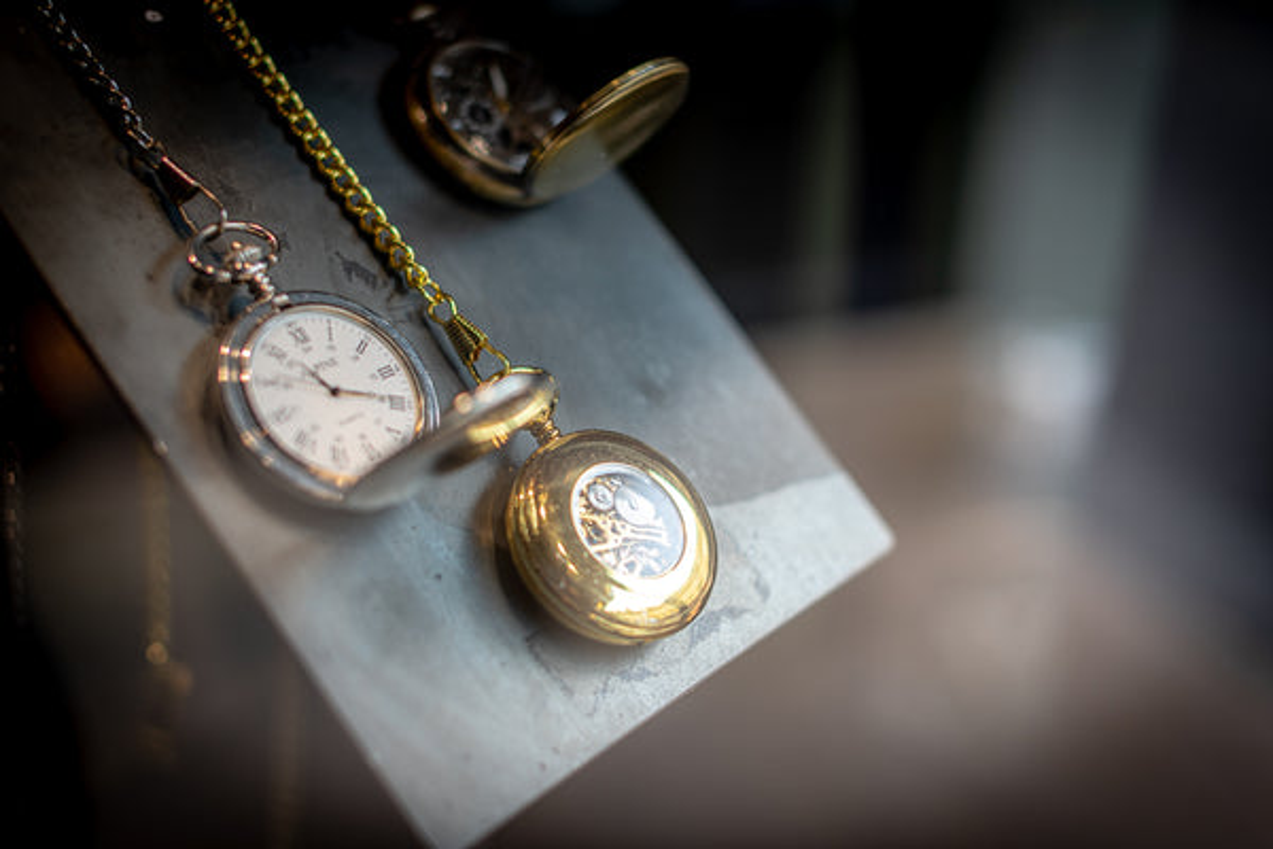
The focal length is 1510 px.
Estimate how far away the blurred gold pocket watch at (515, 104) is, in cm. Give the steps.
Endpoints: (408, 18), (691, 79)
True size ≈ 6.7 cm
Size in pixels = √((691 - 408)² + (79 - 18)²) = 289 px
Distance from the camera = focal length · true size / size in pixels = 1510 · 6.7 / 289 = 35.0 cm
